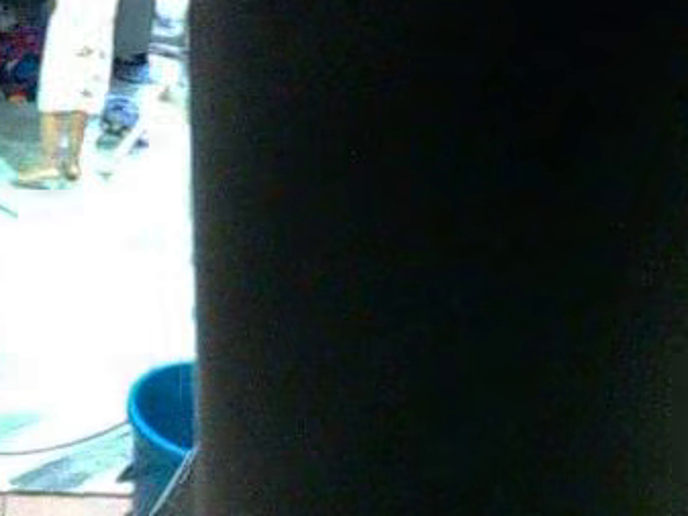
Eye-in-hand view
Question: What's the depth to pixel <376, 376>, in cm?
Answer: 6.8

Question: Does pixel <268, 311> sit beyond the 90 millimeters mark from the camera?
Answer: no

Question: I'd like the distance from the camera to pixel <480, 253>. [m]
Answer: 0.067

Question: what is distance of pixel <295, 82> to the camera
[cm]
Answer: 6.7

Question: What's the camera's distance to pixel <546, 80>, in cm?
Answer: 6.6

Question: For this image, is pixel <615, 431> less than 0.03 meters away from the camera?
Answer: no

